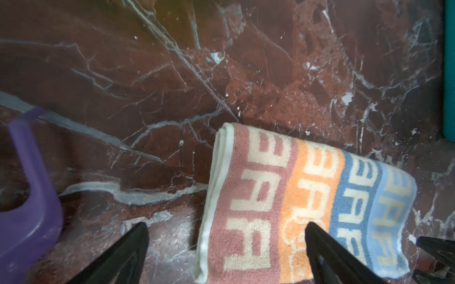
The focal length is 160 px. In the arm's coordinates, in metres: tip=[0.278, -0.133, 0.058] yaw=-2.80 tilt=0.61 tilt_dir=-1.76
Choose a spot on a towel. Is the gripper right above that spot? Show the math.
Towel: at (283, 181)
Where the gripper would land: (210, 212)
Offset right in the picture ≈ 0.070 m
Offset up in the picture ≈ 0.018 m
Picture right, in the arm's axes = (cos(yaw), sin(yaw)) = (cos(-2.80), sin(-2.80)) = (-0.942, -0.335)
Picture up, in the arm's axes = (-sin(yaw), cos(yaw)) = (0.335, -0.942)
Move = offset right × picture right + offset up × picture up = 0.070 × (-0.942, -0.335) + 0.018 × (0.335, -0.942) = (-0.060, -0.040) m
Goal = tip + move = (0.278, -0.133) + (-0.060, -0.040) = (0.218, -0.173) m
Length of the move = √((-0.060)² + (-0.040)²) = 0.072 m
Lined up (within 0.02 m)? 0.072 ≥ 0.02, so no
